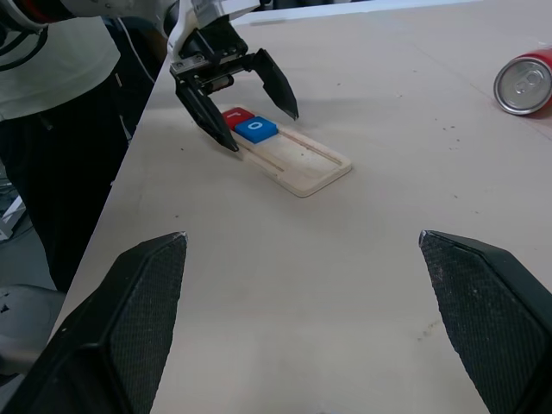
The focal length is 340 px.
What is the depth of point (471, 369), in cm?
7.8
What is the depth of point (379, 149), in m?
0.281
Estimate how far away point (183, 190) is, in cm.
27.1
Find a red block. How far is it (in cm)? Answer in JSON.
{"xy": [236, 116], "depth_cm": 34.8}
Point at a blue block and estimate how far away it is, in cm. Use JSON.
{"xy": [257, 128], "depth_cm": 32.2}
